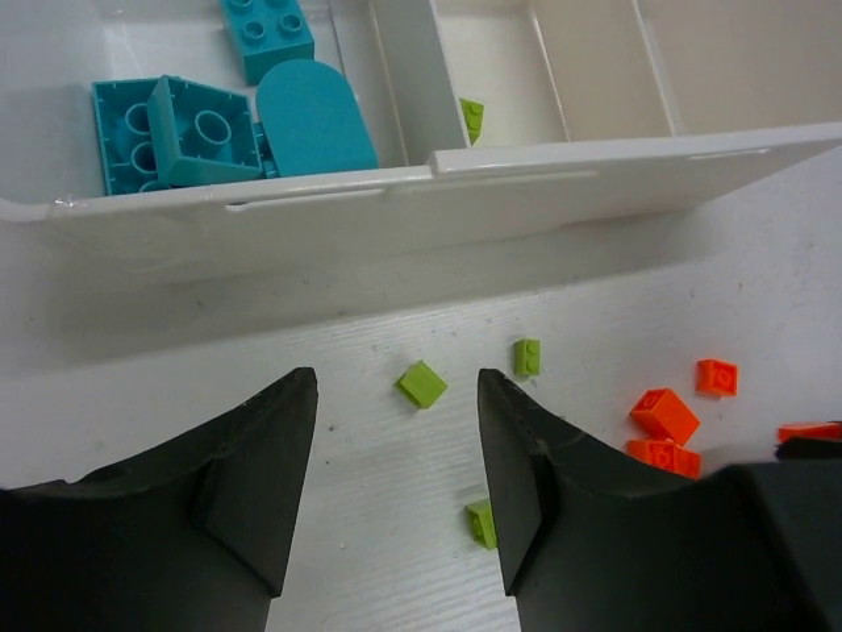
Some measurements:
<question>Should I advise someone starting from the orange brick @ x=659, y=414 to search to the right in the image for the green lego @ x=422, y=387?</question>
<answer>no</answer>
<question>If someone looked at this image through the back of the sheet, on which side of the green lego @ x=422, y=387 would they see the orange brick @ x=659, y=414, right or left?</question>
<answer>left</answer>
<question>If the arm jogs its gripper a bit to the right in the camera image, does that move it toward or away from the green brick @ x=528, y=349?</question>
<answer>toward</answer>
